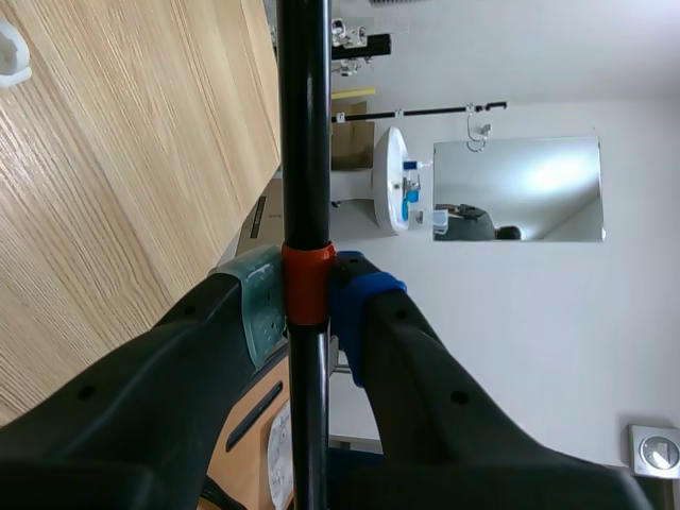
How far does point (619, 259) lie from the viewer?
224.5 centimetres

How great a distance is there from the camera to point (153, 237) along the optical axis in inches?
14.58

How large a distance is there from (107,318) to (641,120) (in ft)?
9.088

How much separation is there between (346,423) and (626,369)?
154.7 centimetres

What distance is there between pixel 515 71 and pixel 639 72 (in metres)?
0.594

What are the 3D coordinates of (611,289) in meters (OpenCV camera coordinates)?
(1.444, 0.201, 2.244)

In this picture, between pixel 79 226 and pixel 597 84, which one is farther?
pixel 597 84

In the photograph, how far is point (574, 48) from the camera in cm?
191.6

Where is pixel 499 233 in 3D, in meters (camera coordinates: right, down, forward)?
(0.900, -0.115, 2.440)

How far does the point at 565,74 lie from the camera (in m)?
2.124

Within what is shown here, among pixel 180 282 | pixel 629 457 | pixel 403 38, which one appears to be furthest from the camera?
pixel 629 457

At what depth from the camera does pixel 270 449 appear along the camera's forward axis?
60.5 centimetres

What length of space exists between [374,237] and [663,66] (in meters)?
1.707

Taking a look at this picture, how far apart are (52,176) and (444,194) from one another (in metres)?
2.433

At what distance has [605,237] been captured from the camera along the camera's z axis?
2277 millimetres

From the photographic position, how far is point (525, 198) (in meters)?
2.416

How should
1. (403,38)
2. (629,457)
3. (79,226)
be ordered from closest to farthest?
(79,226), (403,38), (629,457)

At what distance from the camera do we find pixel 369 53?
1771mm

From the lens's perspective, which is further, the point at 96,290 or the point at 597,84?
the point at 597,84

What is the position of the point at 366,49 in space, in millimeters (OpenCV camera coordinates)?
(82, -864, 1755)

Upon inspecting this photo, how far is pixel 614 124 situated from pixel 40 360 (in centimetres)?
276.4

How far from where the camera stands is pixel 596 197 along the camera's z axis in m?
2.303

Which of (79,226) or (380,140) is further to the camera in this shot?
(380,140)
